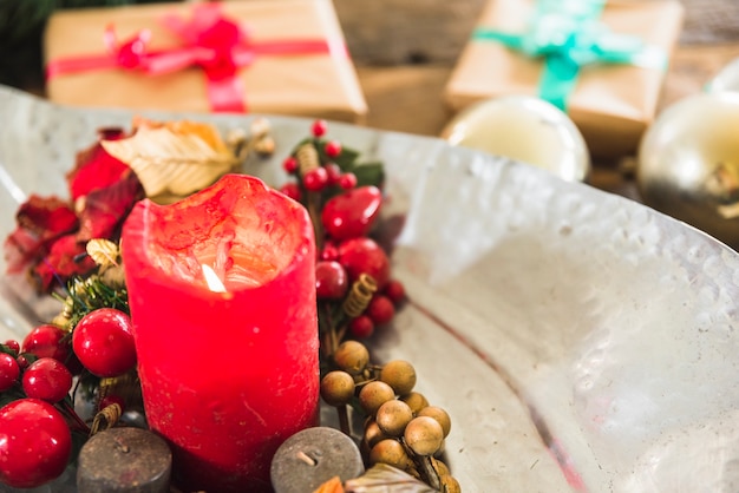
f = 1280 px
Between the cluster of red berries seen at (342, 229) and the red candle seen at (228, 330), the one lying at greater depth is the cluster of red berries.
The distance of the red candle seen at (228, 330) from the gold christmas ornament seen at (523, 135) is about 25 cm.
Of the red candle seen at (228, 330) and the gold christmas ornament seen at (523, 135), the bigger one in real life is the red candle.
The depth at the red berry seen at (105, 342) is 45 cm.
The gold christmas ornament seen at (523, 135) sits 62 cm from the camera.
A grasp on the red candle seen at (228, 330) requires a jaw opening of about 6 cm.
